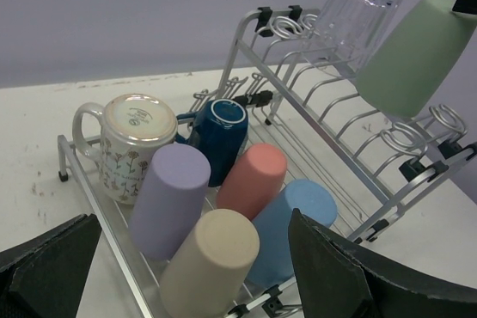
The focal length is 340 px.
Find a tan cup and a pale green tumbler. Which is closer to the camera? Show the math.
Tan cup: pixel (204, 275), depth ≈ 29.3 cm
Pale green tumbler: pixel (414, 59), depth ≈ 32.2 cm
Compare the depths: 29.3 < 32.2
Closer: tan cup
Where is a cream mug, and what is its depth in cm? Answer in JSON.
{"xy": [137, 124], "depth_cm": 37.2}
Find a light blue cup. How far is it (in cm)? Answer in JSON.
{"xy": [306, 195], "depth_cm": 35.0}
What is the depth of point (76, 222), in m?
0.125
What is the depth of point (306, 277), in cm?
12.0
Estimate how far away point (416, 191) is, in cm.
67.8
